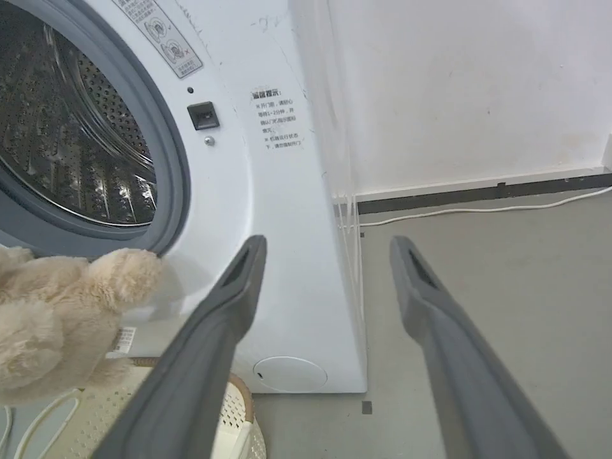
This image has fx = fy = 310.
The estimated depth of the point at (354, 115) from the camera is 0.763 meters.
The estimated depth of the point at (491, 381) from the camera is 0.062 meters.
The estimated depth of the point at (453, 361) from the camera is 0.069 meters.
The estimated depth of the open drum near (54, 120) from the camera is 0.485 meters.
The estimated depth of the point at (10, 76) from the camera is 0.413 meters.
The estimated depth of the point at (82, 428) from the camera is 0.466 meters.
